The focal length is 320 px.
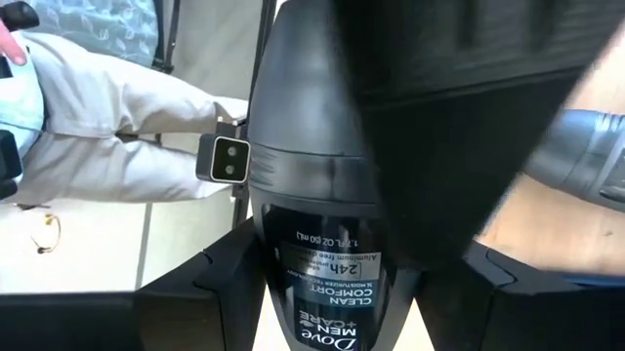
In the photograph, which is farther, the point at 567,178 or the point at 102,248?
the point at 102,248

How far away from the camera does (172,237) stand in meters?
1.54

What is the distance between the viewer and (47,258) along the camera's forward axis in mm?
1490

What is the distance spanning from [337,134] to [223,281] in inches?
1.43

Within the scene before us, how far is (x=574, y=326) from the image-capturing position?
0.144 ft

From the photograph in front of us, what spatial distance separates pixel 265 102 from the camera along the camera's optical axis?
0.219 ft

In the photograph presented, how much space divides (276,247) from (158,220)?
68.45 inches

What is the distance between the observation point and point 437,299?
0.264 feet

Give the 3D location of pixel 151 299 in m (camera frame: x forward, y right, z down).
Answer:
(0.038, -0.019, 0.015)

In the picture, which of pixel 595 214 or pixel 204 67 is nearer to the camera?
pixel 595 214

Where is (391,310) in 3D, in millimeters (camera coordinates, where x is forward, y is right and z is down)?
(80, 20, 34)

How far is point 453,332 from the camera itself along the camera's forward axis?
0.242 feet

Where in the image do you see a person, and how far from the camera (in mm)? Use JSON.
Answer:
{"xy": [117, 107], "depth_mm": 591}

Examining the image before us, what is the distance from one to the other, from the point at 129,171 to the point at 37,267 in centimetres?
129.9

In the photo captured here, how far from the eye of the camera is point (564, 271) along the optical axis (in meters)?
0.19

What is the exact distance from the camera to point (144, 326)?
0.120 feet

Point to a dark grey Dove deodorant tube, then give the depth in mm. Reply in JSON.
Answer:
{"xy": [312, 195], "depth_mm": 66}

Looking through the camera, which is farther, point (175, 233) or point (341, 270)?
point (175, 233)

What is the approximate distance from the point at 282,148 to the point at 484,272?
0.05 m
